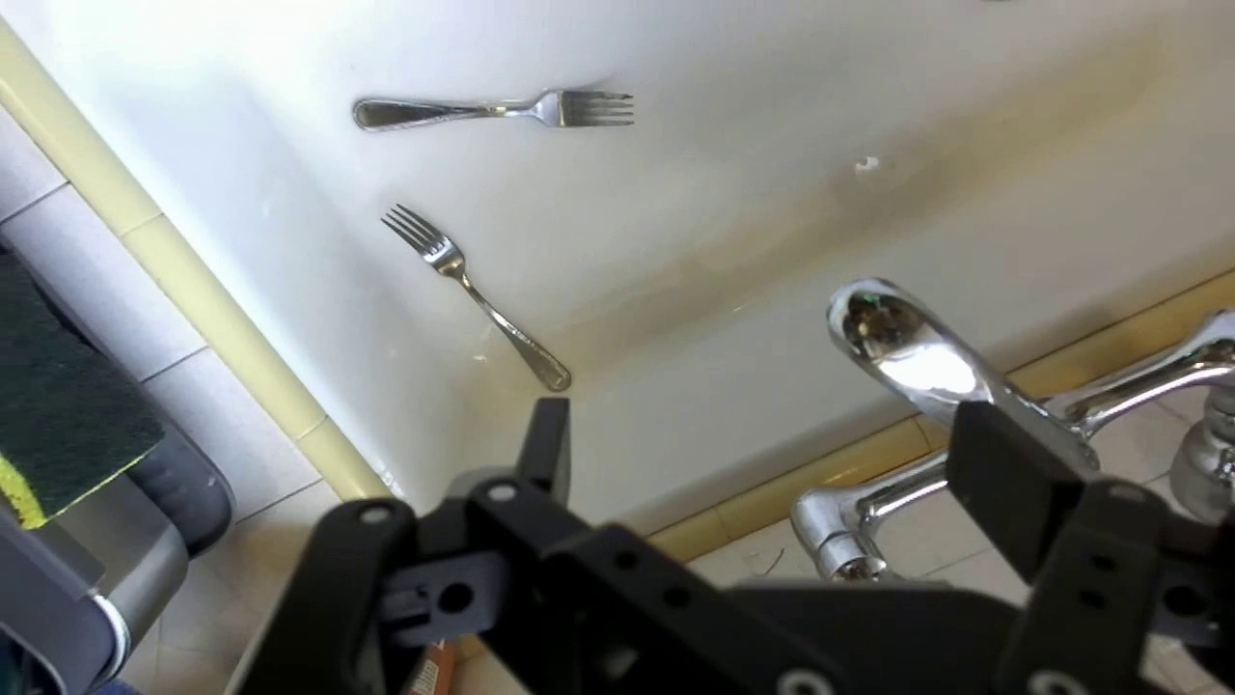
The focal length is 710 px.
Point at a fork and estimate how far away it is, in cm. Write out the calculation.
Pixel: (409, 225)
Edge pixels: (393, 207), (569, 384)
Apparent span = √((569 - 393)² + (384 - 207)²) = 250 px
Actual span ≈ 20.9 cm
Distance = focal length × actual span / apparent span = 710 × 20.9 / 250 = 59.4 cm
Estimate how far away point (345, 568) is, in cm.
9.6
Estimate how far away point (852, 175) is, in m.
0.57
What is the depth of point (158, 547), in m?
0.39
